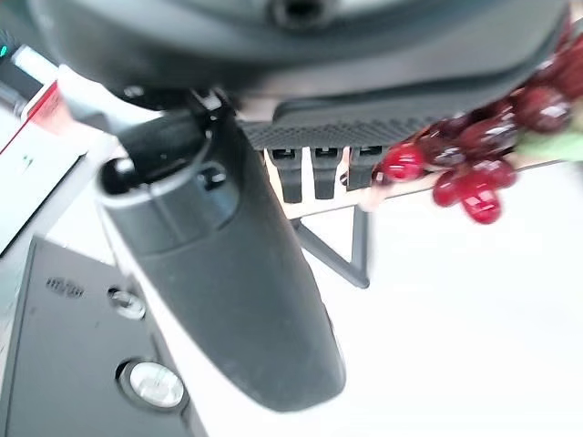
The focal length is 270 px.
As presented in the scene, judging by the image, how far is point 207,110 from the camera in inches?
2.10

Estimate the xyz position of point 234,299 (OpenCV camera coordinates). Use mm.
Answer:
(-13, 17, 64)

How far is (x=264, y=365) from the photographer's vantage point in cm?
7.5

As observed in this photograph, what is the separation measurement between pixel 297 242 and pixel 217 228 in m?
0.03

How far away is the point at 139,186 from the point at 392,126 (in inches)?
2.24

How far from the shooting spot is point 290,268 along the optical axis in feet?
0.23

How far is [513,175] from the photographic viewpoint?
0.19 m

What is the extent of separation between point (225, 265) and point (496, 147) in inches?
8.28

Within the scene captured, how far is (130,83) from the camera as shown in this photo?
0.152ft

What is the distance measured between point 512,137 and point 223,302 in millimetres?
215

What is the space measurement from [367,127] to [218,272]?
0.05 m

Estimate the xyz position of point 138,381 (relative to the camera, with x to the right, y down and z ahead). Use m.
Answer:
(-0.373, 0.375, 0.669)

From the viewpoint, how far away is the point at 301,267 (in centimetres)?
7.6

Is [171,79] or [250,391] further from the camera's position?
[250,391]

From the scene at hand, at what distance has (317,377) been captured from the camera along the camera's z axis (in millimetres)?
85

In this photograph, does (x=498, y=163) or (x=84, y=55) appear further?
(x=498, y=163)

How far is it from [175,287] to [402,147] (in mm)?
227

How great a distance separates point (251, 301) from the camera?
0.07 m

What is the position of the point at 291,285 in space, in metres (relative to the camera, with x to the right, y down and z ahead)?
(0.000, 0.015, 0.072)

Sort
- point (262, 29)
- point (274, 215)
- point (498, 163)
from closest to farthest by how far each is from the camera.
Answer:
point (262, 29) < point (274, 215) < point (498, 163)

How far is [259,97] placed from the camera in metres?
0.05

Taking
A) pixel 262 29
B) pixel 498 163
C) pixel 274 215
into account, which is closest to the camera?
pixel 262 29

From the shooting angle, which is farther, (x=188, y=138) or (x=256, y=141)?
(x=256, y=141)
